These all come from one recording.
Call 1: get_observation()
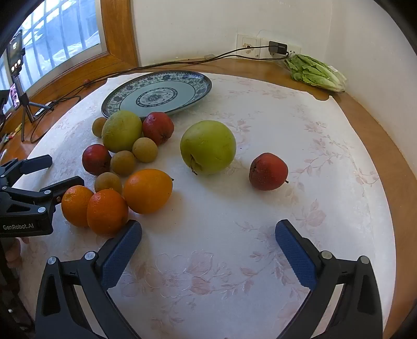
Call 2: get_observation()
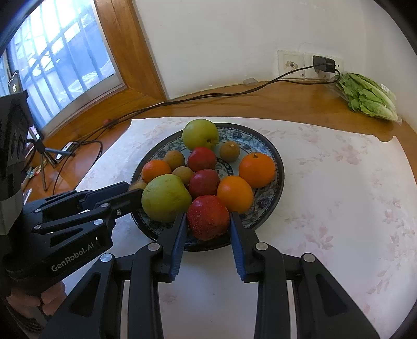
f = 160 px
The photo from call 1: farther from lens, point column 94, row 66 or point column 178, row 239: Point column 94, row 66
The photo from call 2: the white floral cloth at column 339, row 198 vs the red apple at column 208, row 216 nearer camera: The red apple
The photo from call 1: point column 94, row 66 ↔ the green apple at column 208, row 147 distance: 559 millimetres
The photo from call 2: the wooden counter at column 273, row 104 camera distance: 289 millimetres
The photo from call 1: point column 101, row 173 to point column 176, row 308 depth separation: 53 millimetres
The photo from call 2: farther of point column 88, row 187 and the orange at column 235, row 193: Point column 88, row 187
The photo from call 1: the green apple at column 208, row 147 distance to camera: 116 millimetres
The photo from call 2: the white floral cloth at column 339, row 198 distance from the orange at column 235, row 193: 118 millimetres
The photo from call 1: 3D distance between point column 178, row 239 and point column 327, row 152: 191 millimetres
